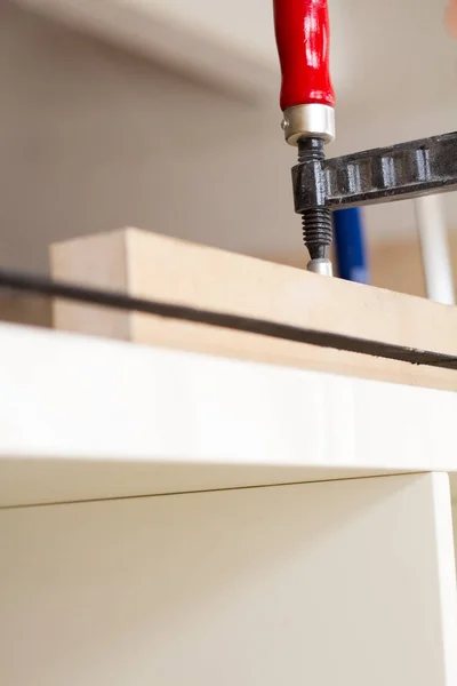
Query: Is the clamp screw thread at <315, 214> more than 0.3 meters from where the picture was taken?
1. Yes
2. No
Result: 1. Yes
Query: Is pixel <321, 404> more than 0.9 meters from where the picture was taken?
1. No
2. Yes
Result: 1. No
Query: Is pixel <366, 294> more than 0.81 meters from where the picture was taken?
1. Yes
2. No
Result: 2. No
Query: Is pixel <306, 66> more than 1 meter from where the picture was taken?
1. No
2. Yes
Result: 1. No
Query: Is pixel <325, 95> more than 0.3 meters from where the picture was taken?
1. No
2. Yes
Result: 2. Yes
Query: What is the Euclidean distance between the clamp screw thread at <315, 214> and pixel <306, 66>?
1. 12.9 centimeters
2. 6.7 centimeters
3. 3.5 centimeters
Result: 2. 6.7 centimeters
